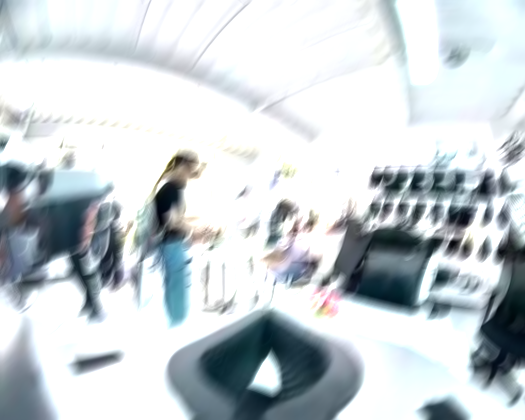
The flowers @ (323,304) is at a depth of 0.35 m.
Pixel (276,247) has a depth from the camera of 4.59 m.
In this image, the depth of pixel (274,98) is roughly 2.05 m.
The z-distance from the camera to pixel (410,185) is 1.71 m.
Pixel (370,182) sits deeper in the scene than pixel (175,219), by 0.99 m.
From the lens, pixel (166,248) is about 1.07 m away.
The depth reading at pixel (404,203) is 1.75 m.
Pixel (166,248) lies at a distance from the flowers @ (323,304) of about 1.12 m.
